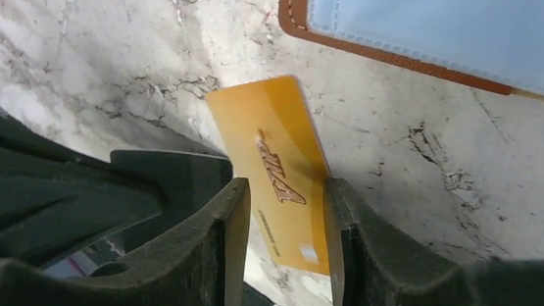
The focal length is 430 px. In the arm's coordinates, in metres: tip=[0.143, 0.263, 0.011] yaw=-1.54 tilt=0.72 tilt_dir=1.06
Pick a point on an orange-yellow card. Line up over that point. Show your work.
Orange-yellow card: pixel (258, 109)
Spot straight below the gripper: (309, 171)
Offset right in the image ≈ -0.023 m
Offset up in the image ≈ 0.019 m
Image right, in the arm's axes = (cos(yaw), sin(yaw)) = (cos(-1.54), sin(-1.54)) = (0.031, -1.000)
Image up, in the arm's axes = (-sin(yaw), cos(yaw)) = (1.000, 0.031)
Move = offset right × image right + offset up × image up = -0.023 × (0.031, -1.000) + 0.019 × (1.000, 0.031) = (0.018, 0.024) m
Goal = tip + move = (0.143, 0.263) + (0.018, 0.024) = (0.161, 0.287) m
Distance to move = √(0.018² + 0.024²) = 0.030 m
Lined up already (within 0.02 m)? 0.030 ≥ 0.02, so no
